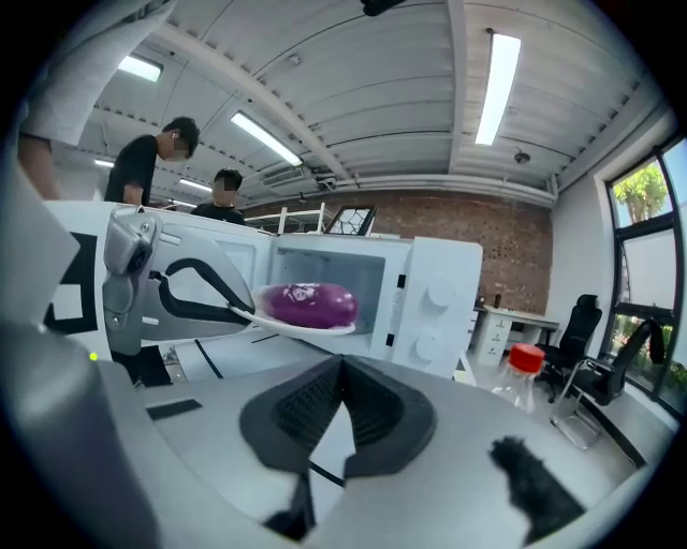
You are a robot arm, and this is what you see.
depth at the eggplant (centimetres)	14
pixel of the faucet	Faucet not found.
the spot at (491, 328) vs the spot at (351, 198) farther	spot at (351, 198)
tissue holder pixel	No tissue holder in this image.
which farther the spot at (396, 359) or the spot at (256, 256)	spot at (256, 256)
